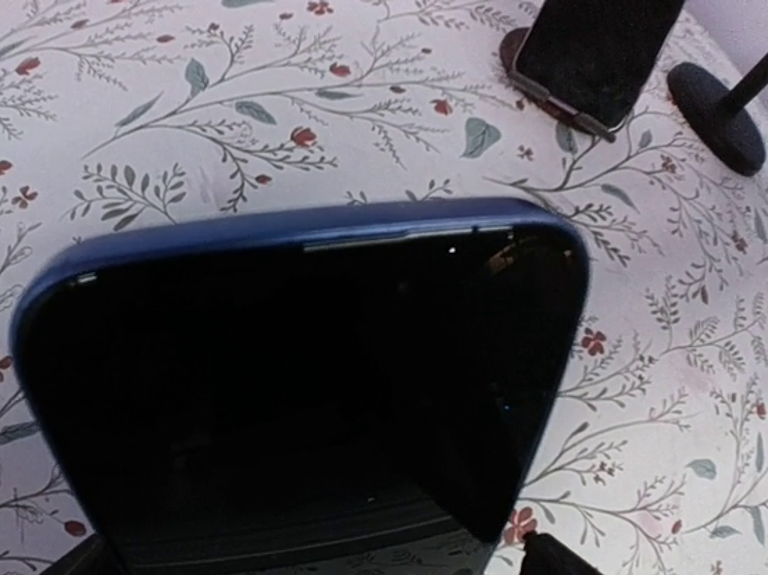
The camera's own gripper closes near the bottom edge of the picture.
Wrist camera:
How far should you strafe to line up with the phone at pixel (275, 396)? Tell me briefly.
For the phone at pixel (275, 396): 0.006 meters to the left.
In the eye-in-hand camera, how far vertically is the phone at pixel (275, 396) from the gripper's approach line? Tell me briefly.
Move 0.055 meters up.
